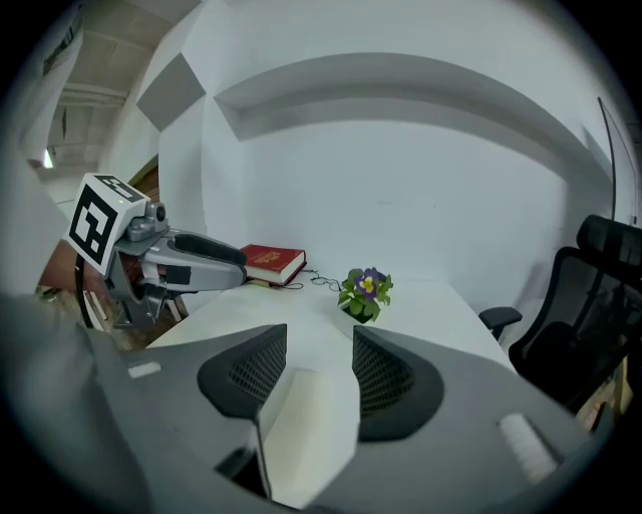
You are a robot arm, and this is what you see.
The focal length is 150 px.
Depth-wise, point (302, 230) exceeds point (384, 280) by 296 mm.
